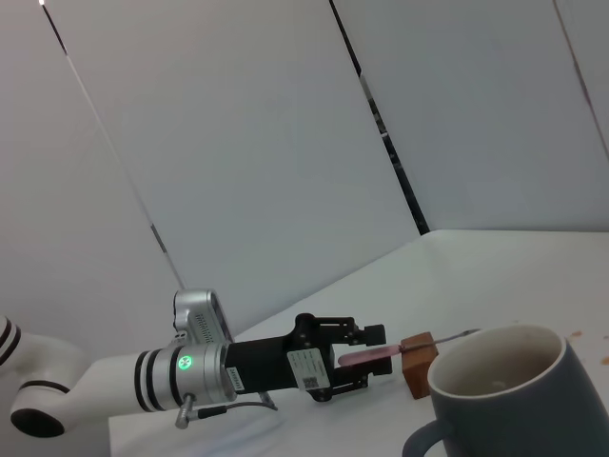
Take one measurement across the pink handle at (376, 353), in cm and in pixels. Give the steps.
Physical span ≈ 5.8 cm
Opposite edges: (338, 362), (399, 349)
Span in pixels = √((399 − 338)² + (362 − 349)²) = 62 px
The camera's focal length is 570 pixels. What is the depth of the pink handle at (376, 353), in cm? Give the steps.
Depth = focal length × physical span / span in pixels = 570 × 5.8 / 62 = 53.3 cm
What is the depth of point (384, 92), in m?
0.93
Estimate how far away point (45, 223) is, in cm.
78.6
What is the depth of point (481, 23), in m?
0.69
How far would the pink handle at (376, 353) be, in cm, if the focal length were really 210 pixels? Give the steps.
Depth = focal length × physical span / span in pixels = 210 × 5.8 / 62 = 19.6 cm
